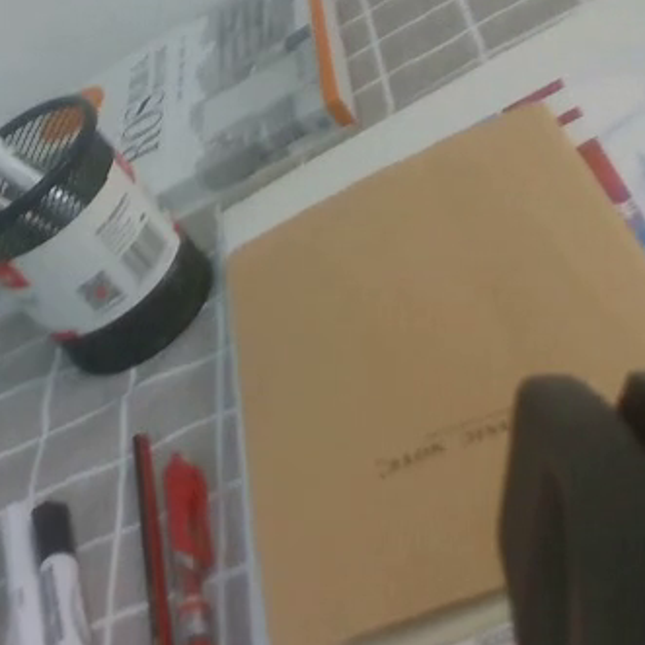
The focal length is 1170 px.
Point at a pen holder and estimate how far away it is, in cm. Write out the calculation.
Pixel: (88, 254)
Edge pixels: (17, 302), (136, 184)
Span in the image = √((136 − 17)² + (302 − 184)²) = 168 px
Actual span ≈ 7.4 cm
Distance = focal length × actual span / span in the image = 1170 × 7.4 / 168 = 51.5 cm
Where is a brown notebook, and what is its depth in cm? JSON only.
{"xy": [472, 267], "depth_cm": 40.1}
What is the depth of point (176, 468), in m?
0.442
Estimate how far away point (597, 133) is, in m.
0.429
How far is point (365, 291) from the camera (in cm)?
42.2
